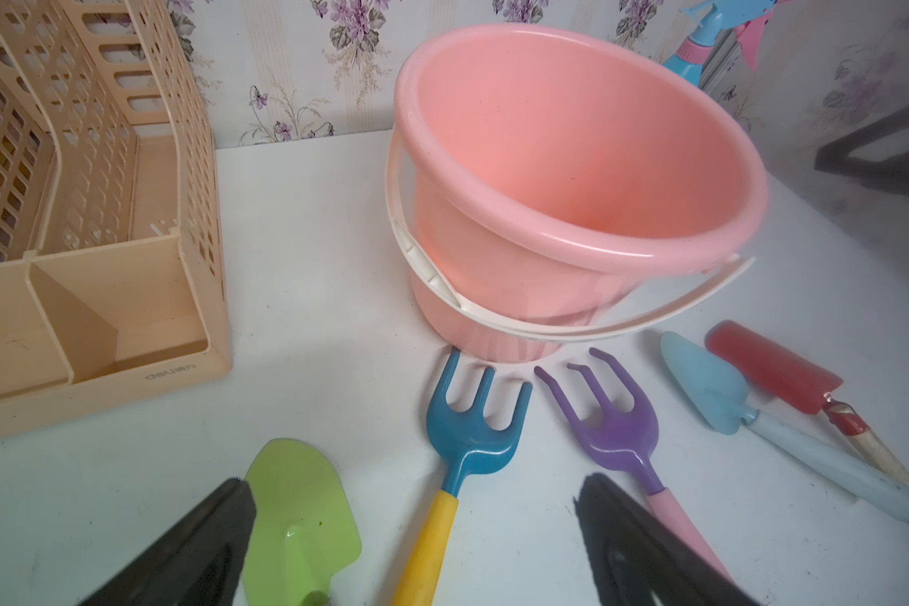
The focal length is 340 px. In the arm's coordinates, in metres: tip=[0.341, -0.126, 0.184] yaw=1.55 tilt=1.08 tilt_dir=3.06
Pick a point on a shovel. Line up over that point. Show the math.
Shovel: pixel (303, 544)
Spot straight below the gripper: (388, 528)
Error right in the picture ~ -0.055 m
Error up in the picture ~ -0.009 m
Picture right, in the arm's axes = (cos(yaw), sin(yaw)) = (cos(1.55), sin(1.55)) = (0.021, 1.000)
Picture up, in the arm's axes = (-sin(yaw), cos(yaw)) = (-1.000, 0.021)
Move = error right * picture right + error up * picture up = -0.055 * (0.021, 1.000) + (-0.009) * (-1.000, 0.021) = (0.008, -0.055) m
New position = tip + move = (0.341, -0.126) + (0.008, -0.055) = (0.349, -0.181) m
Length of the move = sqrt(0.008**2 + (-0.055)**2) = 0.056 m
Lined up to begin with (within 0.02 m)? 0.056 >= 0.02, so no
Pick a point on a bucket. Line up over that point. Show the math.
Bucket: pixel (590, 181)
Spot straight below the gripper: (388, 528)
Error right in the picture ~ 0.162 m
Error up in the picture ~ 0.239 m
Picture right, in the arm's axes = (cos(yaw), sin(yaw)) = (cos(1.55), sin(1.55)) = (0.021, 1.000)
Picture up, in the arm's axes = (-sin(yaw), cos(yaw)) = (-1.000, 0.021)
Move = error right * picture right + error up * picture up = 0.162 * (0.021, 1.000) + 0.239 * (-1.000, 0.021) = (-0.236, 0.167) m
New position = tip + move = (0.341, -0.126) + (-0.236, 0.167) = (0.105, 0.041) m
Length of the move = sqrt((-0.236)**2 + 0.167**2) = 0.289 m
Lined up to begin with (within 0.02 m)? 0.289 >= 0.02, so no
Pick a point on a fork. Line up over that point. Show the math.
Fork: pixel (620, 444)
Spot straight below the gripper: (388, 528)
Error right in the picture ~ 0.178 m
Error up in the picture ~ 0.052 m
Picture right, in the arm's axes = (cos(yaw), sin(yaw)) = (cos(1.55), sin(1.55)) = (0.021, 1.000)
Picture up, in the arm's axes = (-sin(yaw), cos(yaw)) = (-1.000, 0.021)
Move = error right * picture right + error up * picture up = 0.178 * (0.021, 1.000) + 0.052 * (-1.000, 0.021) = (-0.048, 0.179) m
New position = tip + move = (0.341, -0.126) + (-0.048, 0.179) = (0.293, 0.053) m
Length of the move = sqrt((-0.048)**2 + 0.179**2) = 0.185 m
Lined up to begin with (within 0.02 m)? 0.185 >= 0.02, so no
